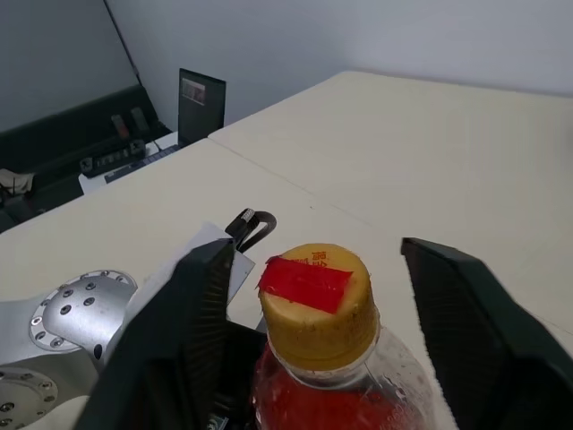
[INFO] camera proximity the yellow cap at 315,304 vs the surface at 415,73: yellow cap at 315,304
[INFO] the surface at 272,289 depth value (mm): 90
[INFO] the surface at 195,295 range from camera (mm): 71
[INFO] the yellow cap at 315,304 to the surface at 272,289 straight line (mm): 12
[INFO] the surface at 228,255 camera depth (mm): 94
